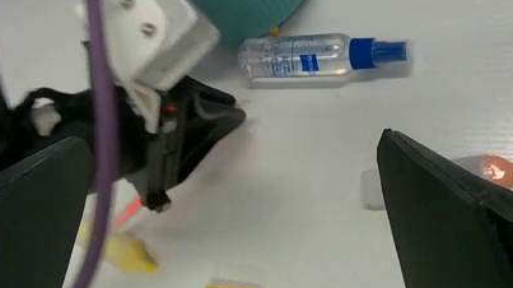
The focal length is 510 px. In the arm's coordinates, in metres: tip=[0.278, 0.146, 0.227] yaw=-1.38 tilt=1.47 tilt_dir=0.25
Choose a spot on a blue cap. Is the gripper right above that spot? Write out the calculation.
Blue cap: pixel (368, 52)
Where the gripper would land: (408, 277)
Gap right in the image ≈ 0.004 m
Gap up in the image ≈ 0.144 m
Image right, in the arm's axes = (cos(yaw), sin(yaw)) = (cos(-1.38), sin(-1.38)) = (0.190, -0.982)
Image up, in the arm's axes = (-sin(yaw), cos(yaw)) = (0.982, 0.190)
Move = gap right × image right + gap up × image up = 0.004 × (0.190, -0.982) + 0.144 × (0.982, 0.190) = (0.142, 0.023) m
Goal = tip + move = (0.278, 0.146) + (0.142, 0.023) = (0.420, 0.169) m
Distance to move = √(0.142² + 0.023²) = 0.144 m
Lined up (within 0.02 m)? 0.144 ≥ 0.02, so no
